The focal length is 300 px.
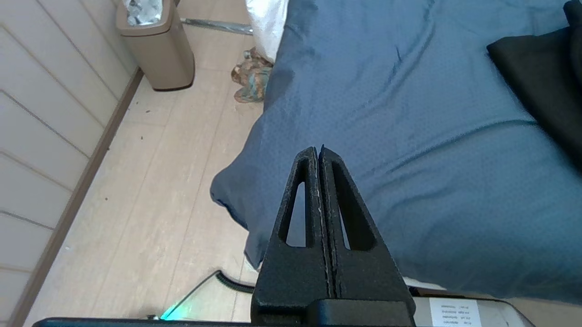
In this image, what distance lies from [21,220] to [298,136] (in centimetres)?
79.0

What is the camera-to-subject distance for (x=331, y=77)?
17.67 inches

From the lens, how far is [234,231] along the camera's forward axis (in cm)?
91.6

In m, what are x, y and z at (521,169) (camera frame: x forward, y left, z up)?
(0.383, -0.299, -0.003)

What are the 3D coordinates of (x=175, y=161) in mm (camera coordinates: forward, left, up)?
(1013, 400, 18)

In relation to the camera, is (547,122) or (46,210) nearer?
(547,122)

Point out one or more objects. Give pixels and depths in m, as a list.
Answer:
- garment (540, 76): 0.428 m

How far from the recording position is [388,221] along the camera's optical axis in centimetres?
36.8

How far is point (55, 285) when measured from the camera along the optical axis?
0.837 metres

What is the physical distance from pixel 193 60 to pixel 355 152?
975mm

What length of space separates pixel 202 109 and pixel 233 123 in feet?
0.452

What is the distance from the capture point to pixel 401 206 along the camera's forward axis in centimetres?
36.9

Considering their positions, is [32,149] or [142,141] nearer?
[32,149]

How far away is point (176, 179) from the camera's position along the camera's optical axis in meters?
0.986

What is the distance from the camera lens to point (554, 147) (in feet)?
1.303

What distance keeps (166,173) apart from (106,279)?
1.167 ft

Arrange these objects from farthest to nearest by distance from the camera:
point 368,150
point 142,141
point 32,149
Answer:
1. point 142,141
2. point 32,149
3. point 368,150

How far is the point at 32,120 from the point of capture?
0.736 meters
